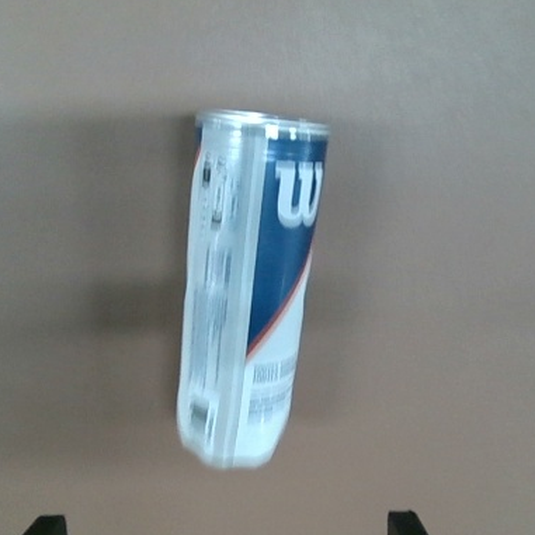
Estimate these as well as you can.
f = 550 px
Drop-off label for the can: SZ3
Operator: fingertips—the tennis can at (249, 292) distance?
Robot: 153 millimeters.
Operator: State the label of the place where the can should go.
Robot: SZ3
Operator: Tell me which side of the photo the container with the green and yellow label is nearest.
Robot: The container's label is blue and white with a thin red-orange stripe, not green and yellow, and it sits near the middle.
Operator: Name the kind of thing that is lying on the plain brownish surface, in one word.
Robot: Can
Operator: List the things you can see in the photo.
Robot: A clear cylindrical container with a blue and white label on a plain brownish surface, and two black gripper tips at the bottom edge.
